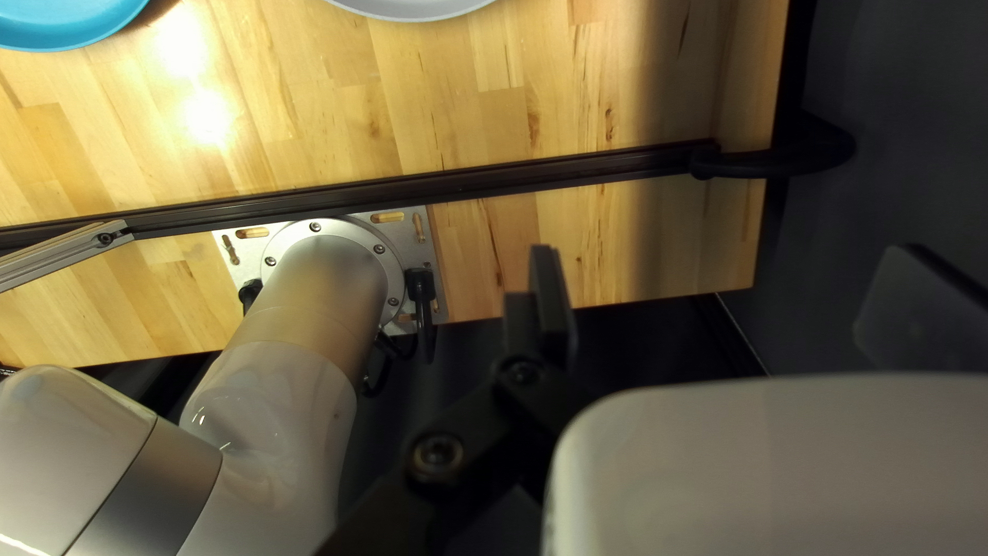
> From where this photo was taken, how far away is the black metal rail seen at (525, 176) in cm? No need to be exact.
about 44 cm
